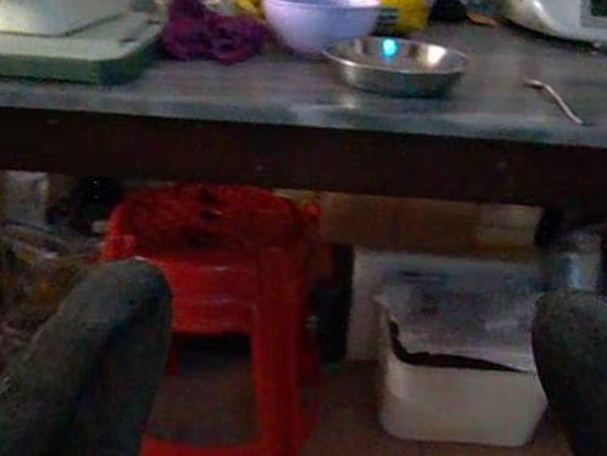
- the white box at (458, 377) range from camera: 96.8 cm
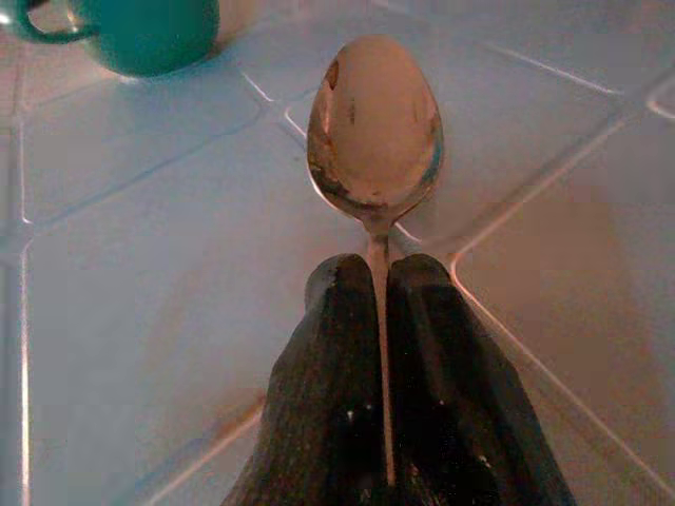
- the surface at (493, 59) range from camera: 19.0 cm
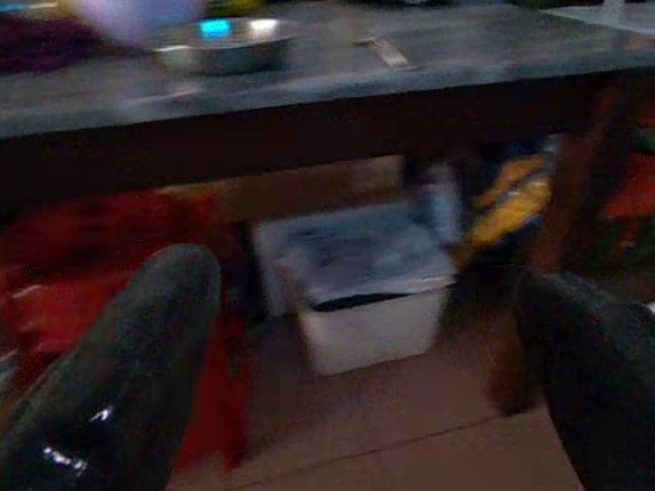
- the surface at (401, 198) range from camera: 110.1 cm
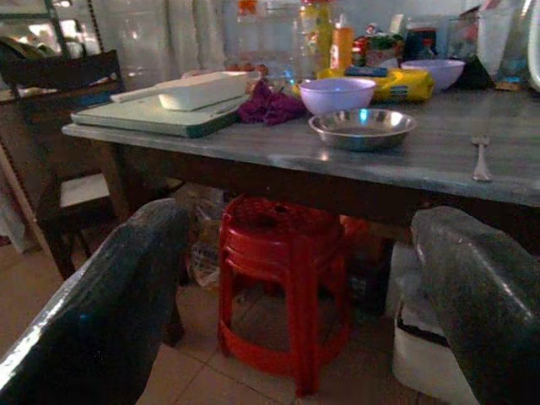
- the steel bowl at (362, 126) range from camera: 56.9 cm
